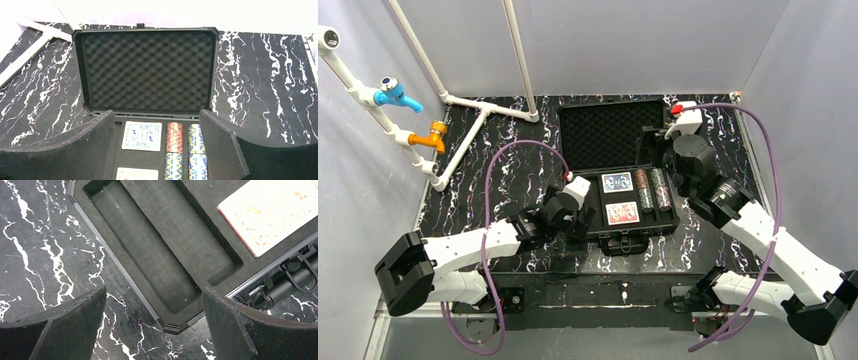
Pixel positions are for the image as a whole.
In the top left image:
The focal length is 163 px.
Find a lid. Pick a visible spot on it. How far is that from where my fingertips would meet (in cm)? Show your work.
Where the fingertips would meet: pixel (157, 112), depth ~ 14.9 cm
Lid: pixel (148, 71), depth ~ 40.4 cm
Forward = object depth - fingertip depth = 40.4 - 14.9 = 25.5 cm
Right of the fingertips ~ -2.5 cm
Down from the fingertips ~ -6.9 cm
Total distance = sqrt(forward**2 + right**2 + down**2) = sqrt(25.5**2 + (-2.5)**2 + (-6.9)**2) = 26.5 cm
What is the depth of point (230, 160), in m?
0.085
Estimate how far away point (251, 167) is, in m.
0.066
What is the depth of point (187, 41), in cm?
36.7
